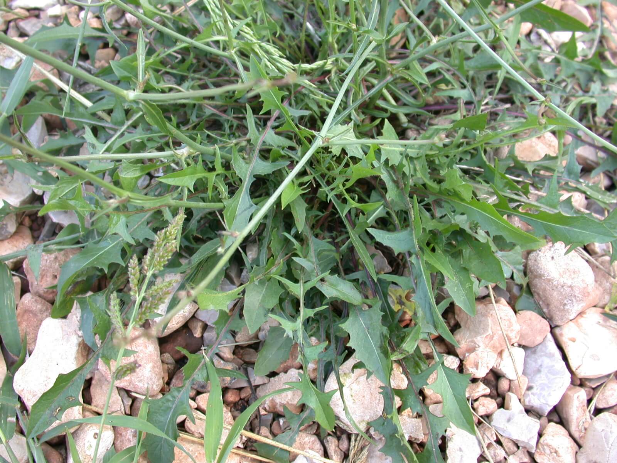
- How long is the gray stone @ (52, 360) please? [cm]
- 5.1 cm
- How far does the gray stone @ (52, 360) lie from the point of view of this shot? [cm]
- 28.2 cm
